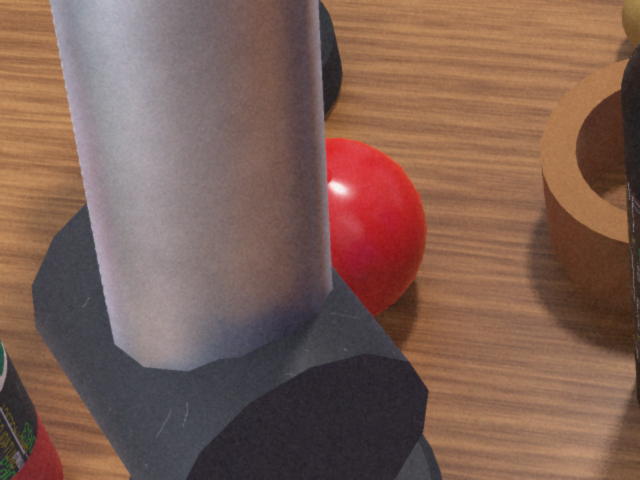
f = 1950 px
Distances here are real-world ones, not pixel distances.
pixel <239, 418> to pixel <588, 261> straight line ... 25.6 centimetres.
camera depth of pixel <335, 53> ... 91.2 centimetres.
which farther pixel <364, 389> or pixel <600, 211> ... Pixel <600, 211>.
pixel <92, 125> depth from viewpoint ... 55.4 centimetres.
